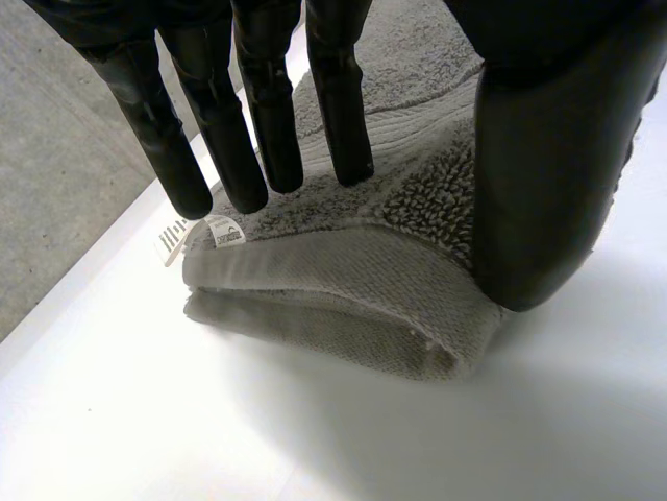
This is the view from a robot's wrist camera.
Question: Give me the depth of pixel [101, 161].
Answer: The range from the camera to pixel [101, 161] is 56.3 centimetres.

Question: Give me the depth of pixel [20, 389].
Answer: The range from the camera to pixel [20, 389] is 39.5 centimetres.

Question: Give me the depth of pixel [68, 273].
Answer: The range from the camera to pixel [68, 273] is 53.4 centimetres.

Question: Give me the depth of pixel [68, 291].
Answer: The range from the camera to pixel [68, 291] is 48.6 centimetres.

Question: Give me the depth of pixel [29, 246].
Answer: The range from the camera to pixel [29, 246] is 51.6 centimetres.

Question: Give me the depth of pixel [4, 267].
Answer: The range from the camera to pixel [4, 267] is 50.1 centimetres.

